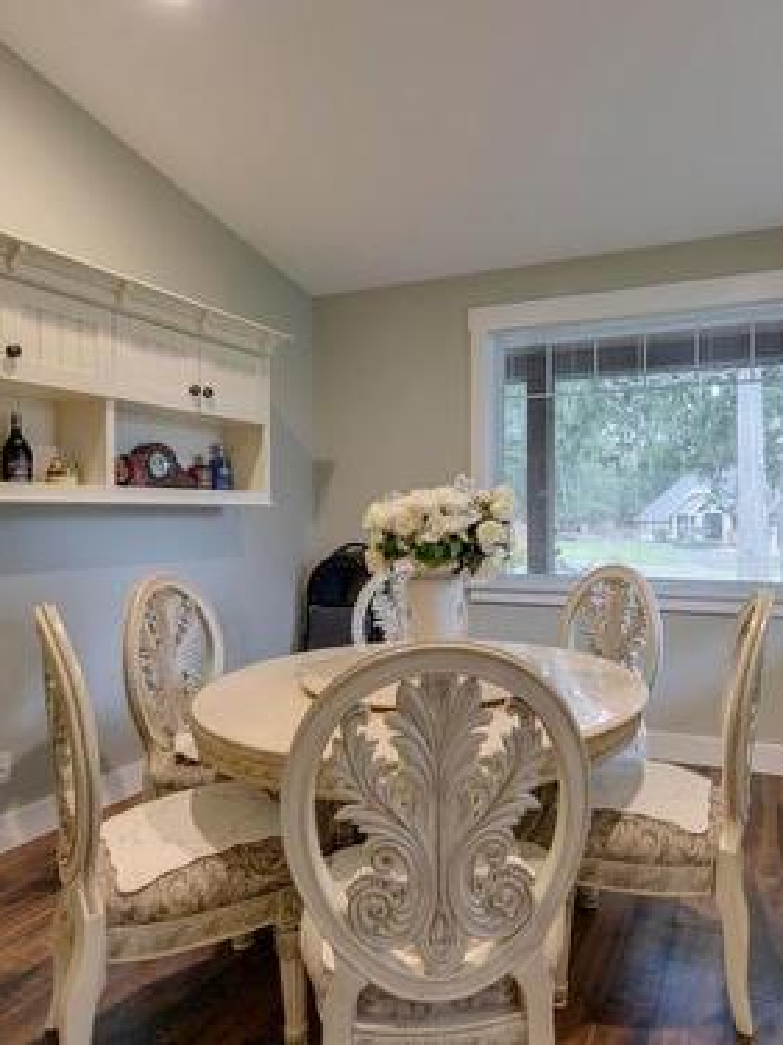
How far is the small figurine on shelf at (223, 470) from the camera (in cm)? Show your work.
Edges: (219, 443), (222, 491)
True size: about 22.2 cm
Size in the image = sqrt((222 - 219)^2 + (491 - 443)^2) = 48 px
Focal length: about 750 px
Depth = focal length * true size / size in the image = 750 * 22.2 / 48 = 346.9 cm
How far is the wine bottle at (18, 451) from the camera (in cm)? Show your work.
Edges: (14, 412), (12, 481)
True size: about 23.6 cm
Size in the image = sqrt((14 - 12)^2 + (481 - 412)^2) = 69 px
Depth = focal length * true size / size in the image = 750 * 23.6 / 69 = 256.5 cm
